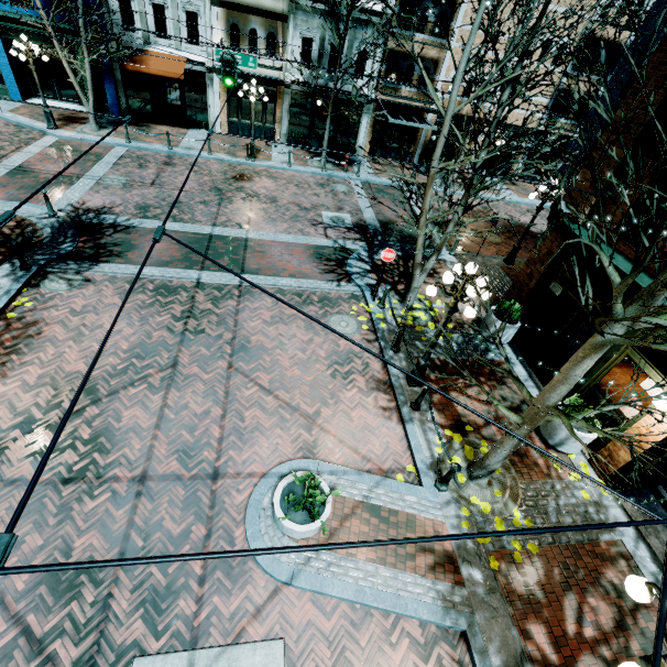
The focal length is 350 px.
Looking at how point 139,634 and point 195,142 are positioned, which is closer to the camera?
point 139,634

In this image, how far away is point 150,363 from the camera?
8571mm

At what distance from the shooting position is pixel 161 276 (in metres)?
11.1

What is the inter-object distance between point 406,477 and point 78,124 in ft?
78.7

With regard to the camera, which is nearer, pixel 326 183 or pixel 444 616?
pixel 444 616

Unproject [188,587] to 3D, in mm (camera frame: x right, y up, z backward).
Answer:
(-2279, -4003, -5532)

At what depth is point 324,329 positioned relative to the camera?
10.6 m

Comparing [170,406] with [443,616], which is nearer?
[443,616]

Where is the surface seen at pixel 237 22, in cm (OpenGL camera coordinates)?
(-518, 1675, -1918)

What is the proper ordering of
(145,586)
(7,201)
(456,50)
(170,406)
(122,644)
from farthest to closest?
(456,50) → (7,201) → (170,406) → (145,586) → (122,644)

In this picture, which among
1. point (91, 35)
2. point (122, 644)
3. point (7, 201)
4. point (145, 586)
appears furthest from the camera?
point (91, 35)

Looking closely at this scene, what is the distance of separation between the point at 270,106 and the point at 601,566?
25.6 m

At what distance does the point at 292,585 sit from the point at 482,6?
11.0 m

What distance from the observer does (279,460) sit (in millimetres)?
7315

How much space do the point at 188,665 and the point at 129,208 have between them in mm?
14340

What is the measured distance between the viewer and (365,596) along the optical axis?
571 centimetres

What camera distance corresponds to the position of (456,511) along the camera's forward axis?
23.0 ft

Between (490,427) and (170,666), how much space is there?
302 inches

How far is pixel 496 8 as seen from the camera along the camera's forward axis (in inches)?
286

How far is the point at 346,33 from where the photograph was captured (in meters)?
16.9

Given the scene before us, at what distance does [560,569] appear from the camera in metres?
6.56

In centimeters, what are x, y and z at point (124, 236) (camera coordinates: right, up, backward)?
(-727, 340, -1238)

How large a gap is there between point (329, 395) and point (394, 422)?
5.61 feet
